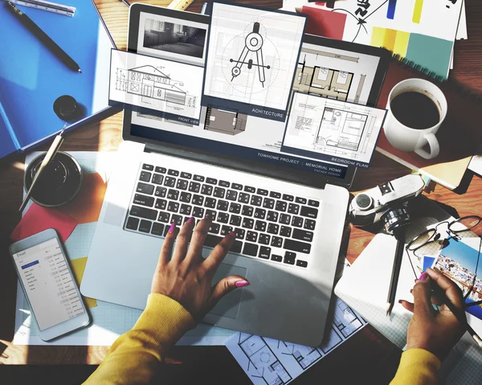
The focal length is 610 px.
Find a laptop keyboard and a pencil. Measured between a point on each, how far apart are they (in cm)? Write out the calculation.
Laptop keyboard: at (227, 213), depth ≈ 86.5 cm
Pencil: at (395, 269), depth ≈ 85.4 cm
Gap in the image plane ≈ 25.0 cm
Depth gap = 86.5 − 85.4 = 1.1 cm
Total distance = √(gap in the image plane² + depth gap²) = √(25.0² + 1.1²) = 25.0 cm
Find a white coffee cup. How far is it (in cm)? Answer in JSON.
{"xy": [411, 134], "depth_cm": 83.0}
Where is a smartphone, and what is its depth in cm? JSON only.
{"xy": [49, 284], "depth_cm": 86.4}
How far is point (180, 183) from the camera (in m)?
0.87
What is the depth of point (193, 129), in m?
0.87
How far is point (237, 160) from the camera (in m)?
0.88
